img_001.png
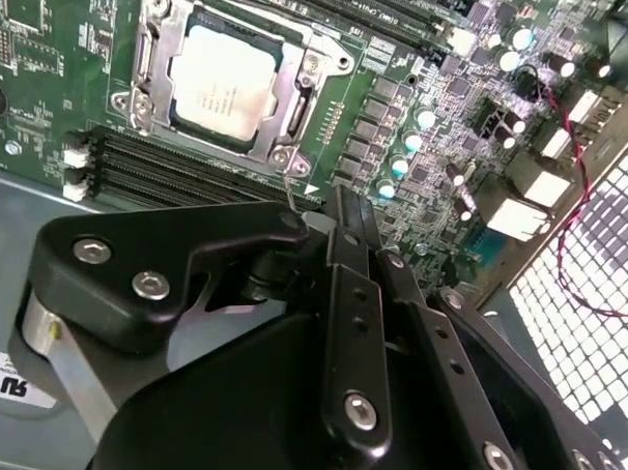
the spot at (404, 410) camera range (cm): 8
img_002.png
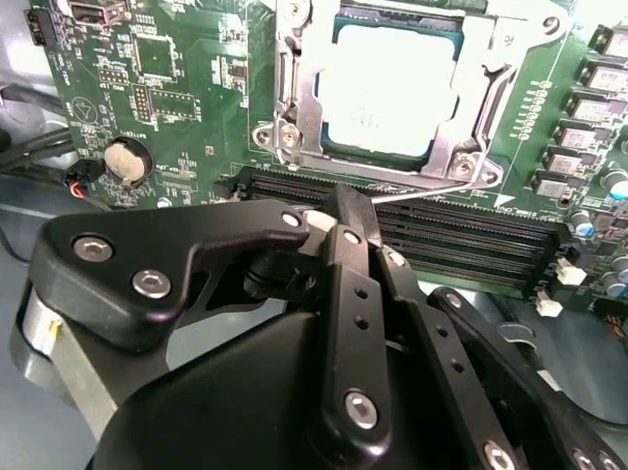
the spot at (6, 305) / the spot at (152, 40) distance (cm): 13
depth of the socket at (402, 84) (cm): 14
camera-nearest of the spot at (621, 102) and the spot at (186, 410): spot at (186, 410)
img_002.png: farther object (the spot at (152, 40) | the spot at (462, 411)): spot at (152, 40)
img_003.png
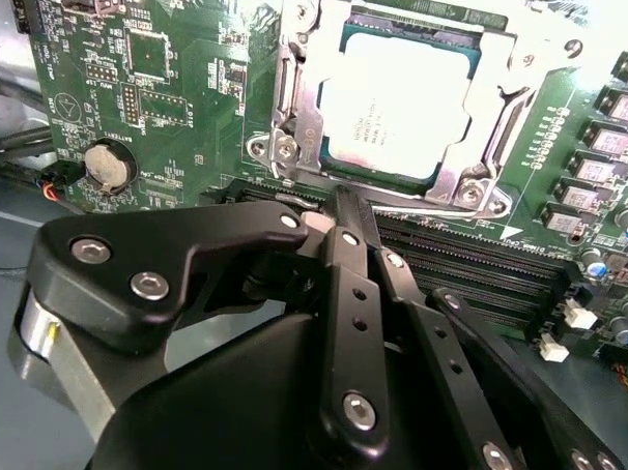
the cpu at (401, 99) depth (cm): 13
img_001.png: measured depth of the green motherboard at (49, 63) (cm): 19
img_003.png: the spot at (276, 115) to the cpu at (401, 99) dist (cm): 4
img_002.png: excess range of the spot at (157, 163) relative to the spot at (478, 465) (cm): 13
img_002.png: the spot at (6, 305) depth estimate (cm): 18
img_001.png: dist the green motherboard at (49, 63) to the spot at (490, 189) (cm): 22
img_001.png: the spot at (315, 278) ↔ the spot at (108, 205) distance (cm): 17
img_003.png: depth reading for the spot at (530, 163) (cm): 14
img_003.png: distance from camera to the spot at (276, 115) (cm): 15
